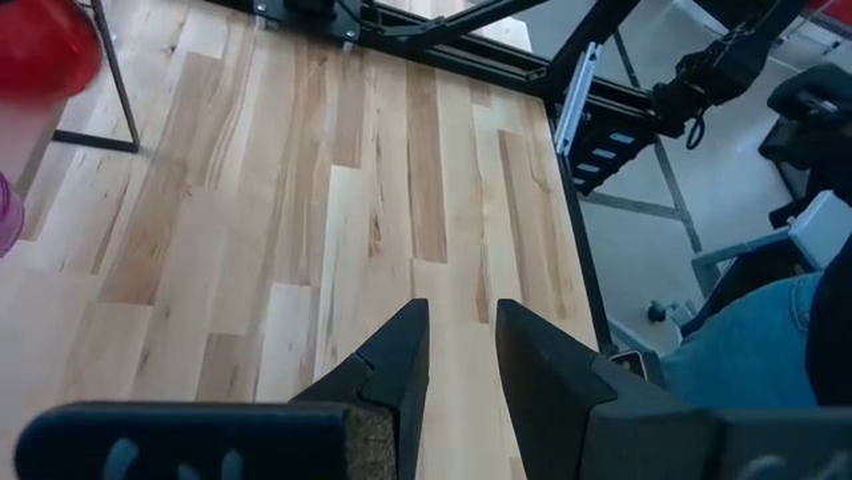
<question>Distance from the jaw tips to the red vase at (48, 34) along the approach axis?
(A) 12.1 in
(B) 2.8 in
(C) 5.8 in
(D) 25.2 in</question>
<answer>C</answer>
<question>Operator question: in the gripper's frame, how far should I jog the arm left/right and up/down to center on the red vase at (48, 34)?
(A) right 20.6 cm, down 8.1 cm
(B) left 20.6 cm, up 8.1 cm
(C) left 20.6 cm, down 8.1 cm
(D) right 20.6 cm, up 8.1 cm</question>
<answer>B</answer>
